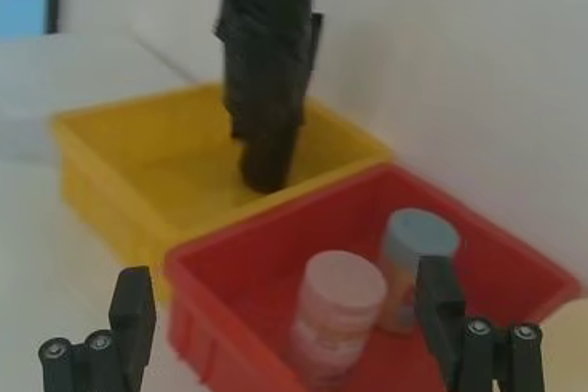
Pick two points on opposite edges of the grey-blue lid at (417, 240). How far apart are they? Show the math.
True size ≈ 4.5 cm
Opposite edges: (387, 227), (451, 255)
Size in pixels = sqrt((451 - 387)^2 + (255 - 227)^2) = 70 px
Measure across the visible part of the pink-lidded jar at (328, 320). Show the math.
True size ≈ 4.4 cm
Opposite edges: (298, 309), (368, 336)
Size in pixels = sqrt((368 - 298)^2 + (336 - 309)^2) = 75 px
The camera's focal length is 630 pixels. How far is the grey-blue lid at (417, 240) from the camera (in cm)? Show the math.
Depth = focal length * true size / size in pixels = 630 * 4.5 / 70 = 40.5 cm
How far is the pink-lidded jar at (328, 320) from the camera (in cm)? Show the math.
Depth = focal length * true size / size in pixels = 630 * 4.4 / 75 = 37.0 cm
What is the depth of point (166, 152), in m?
0.58
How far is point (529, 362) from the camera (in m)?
0.14
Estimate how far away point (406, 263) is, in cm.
41.4
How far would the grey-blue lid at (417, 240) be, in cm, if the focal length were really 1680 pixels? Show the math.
Depth = focal length * true size / size in pixels = 1680 * 4.5 / 70 = 108.0 cm
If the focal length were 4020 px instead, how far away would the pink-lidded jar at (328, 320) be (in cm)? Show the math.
Depth = focal length * true size / size in pixels = 4020 * 4.4 / 75 = 235.8 cm
